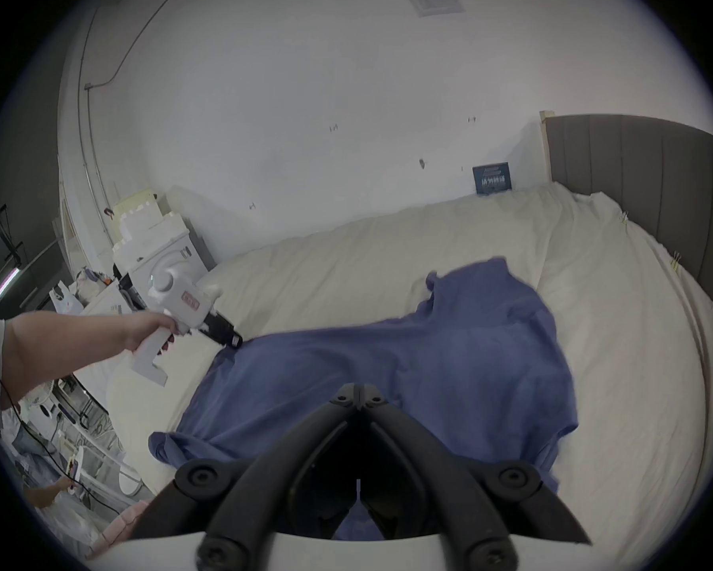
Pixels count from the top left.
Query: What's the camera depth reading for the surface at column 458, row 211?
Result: 68.8 centimetres
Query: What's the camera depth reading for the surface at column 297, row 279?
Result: 64.0 centimetres
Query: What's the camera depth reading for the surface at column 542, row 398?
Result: 15.6 centimetres
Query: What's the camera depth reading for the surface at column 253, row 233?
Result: 131.8 centimetres
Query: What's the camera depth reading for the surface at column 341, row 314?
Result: 42.6 centimetres
